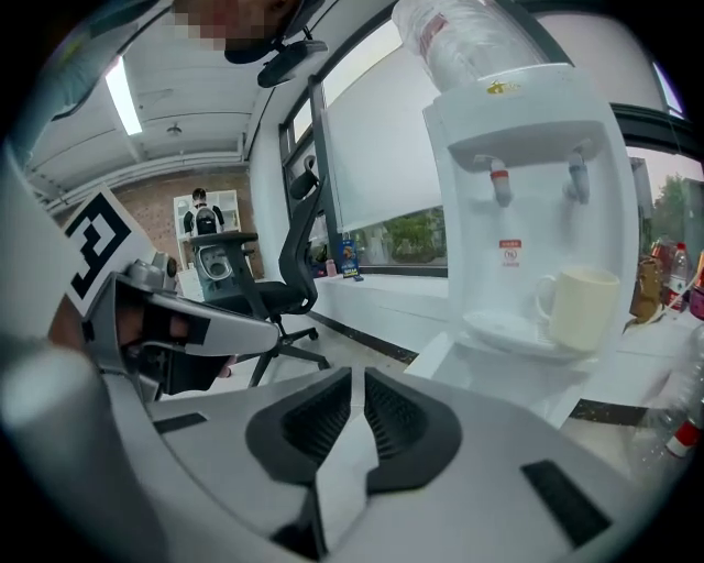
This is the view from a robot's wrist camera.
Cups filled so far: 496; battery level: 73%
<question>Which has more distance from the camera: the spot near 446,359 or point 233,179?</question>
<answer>point 233,179</answer>
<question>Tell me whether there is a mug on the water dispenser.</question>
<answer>Yes, a mug is sitting on the dispenser's drip tray.</answer>
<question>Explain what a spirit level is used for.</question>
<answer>A spirit level is used to check whether a surface is perfectly horizontal or vertical.</answer>
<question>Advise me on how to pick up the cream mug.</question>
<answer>Grip it by the handle and keep it upright.</answer>
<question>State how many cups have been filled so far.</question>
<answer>496 cups</answer>
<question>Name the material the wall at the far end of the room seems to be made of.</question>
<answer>Brick</answer>
